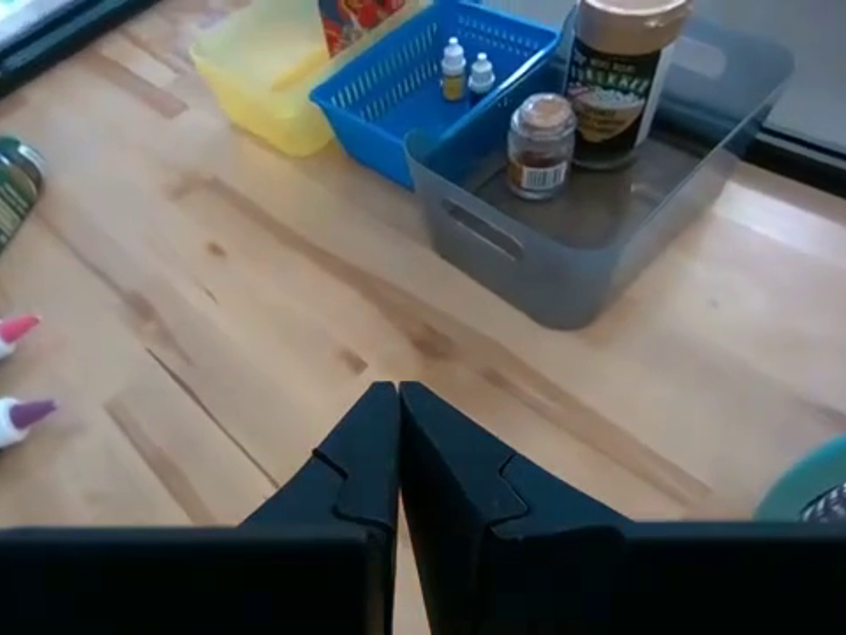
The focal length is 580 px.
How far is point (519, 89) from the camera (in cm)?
38.1
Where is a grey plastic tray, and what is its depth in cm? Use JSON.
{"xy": [557, 254], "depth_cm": 27.3}
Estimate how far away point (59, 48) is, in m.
0.62
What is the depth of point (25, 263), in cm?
45.0
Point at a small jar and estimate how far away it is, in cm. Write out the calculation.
Location: (541, 129)
Edges: (541, 94), (541, 198)
Size in the image = 198 - 94 = 104 px
Actual size ≈ 6.5 cm
Depth = focal length * actual size / size in the image = 580 * 6.5 / 104 = 36.2 cm
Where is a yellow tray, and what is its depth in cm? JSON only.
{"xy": [259, 55], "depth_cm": 50.0}
